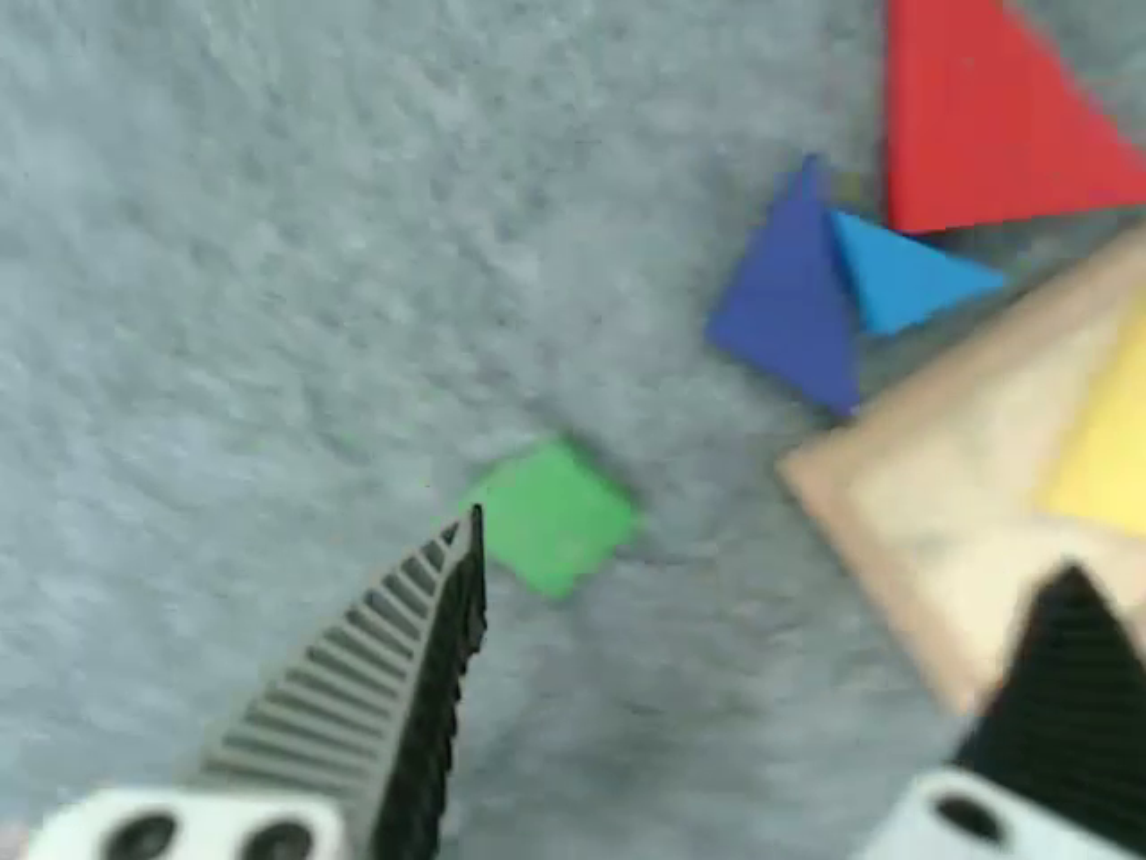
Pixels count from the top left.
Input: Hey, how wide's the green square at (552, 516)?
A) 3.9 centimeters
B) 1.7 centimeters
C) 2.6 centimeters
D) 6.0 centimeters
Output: A
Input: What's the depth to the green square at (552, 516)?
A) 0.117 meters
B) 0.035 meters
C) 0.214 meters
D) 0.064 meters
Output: C
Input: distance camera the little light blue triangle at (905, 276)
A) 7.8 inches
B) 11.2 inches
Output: A
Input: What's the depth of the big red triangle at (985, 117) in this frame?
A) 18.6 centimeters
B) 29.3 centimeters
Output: A
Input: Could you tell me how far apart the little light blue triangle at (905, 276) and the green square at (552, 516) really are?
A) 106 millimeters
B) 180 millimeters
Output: A
